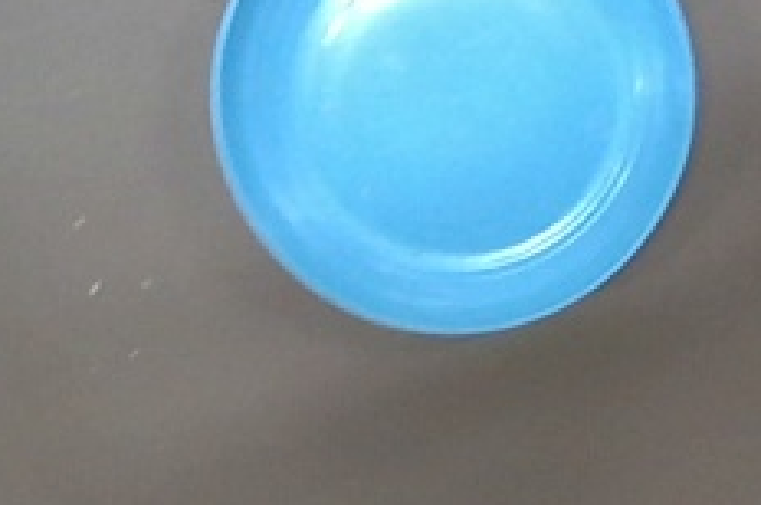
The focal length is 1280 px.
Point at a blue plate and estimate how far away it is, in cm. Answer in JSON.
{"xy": [454, 83], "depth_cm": 53.8}
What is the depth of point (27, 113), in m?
0.54
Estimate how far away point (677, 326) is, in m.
0.57
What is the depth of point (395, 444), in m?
0.57
